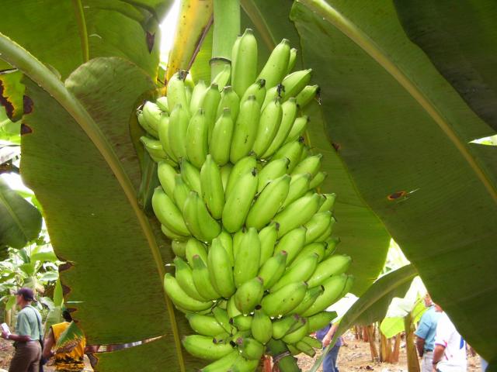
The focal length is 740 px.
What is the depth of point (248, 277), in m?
1.21
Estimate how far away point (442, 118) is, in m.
1.62
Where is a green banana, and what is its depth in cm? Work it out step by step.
Location: (245, 129)
Endpoints: (234, 163), (253, 95)
Size in pixels = sqrt((253 - 234)**2 + (163 - 95)**2) = 71 px
Actual size ~ 12.0 cm
Distance from the camera = focal length * actual size / size in pixels = 740 * 12.0 / 71 = 125.1 cm
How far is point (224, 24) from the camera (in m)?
1.34
